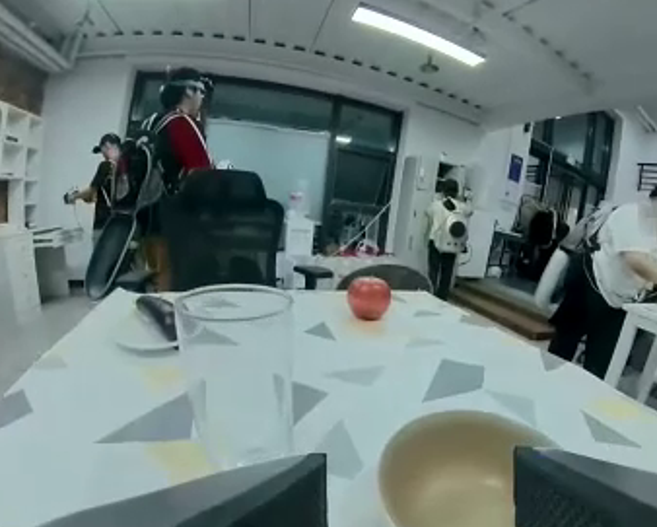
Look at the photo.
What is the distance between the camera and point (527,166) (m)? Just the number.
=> 4.61
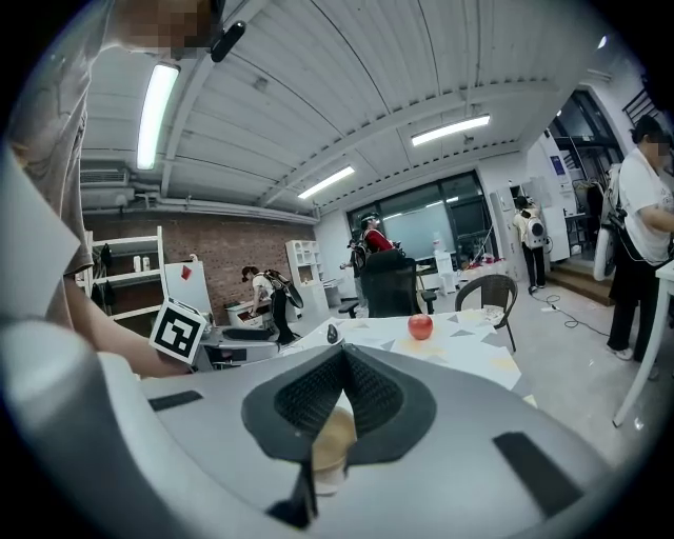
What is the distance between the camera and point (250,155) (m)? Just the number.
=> 1.90
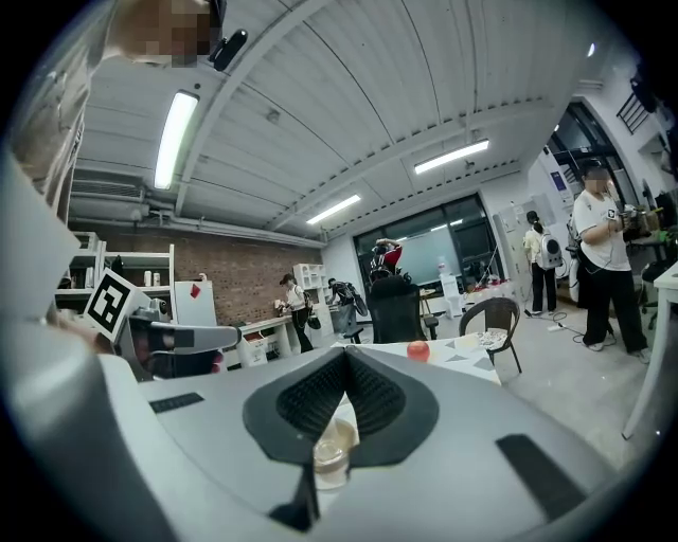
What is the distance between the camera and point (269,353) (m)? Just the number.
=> 2.79
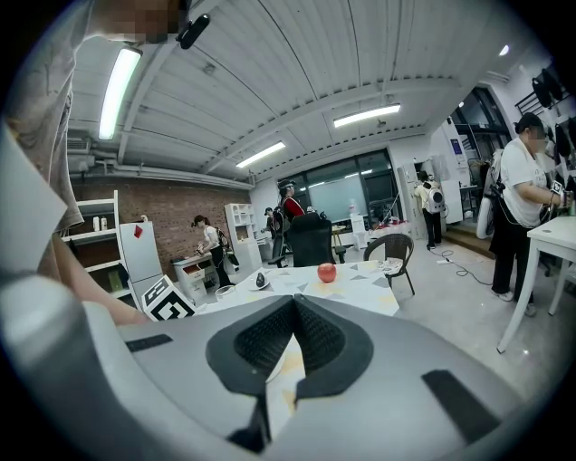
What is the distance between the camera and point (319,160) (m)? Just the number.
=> 3.69
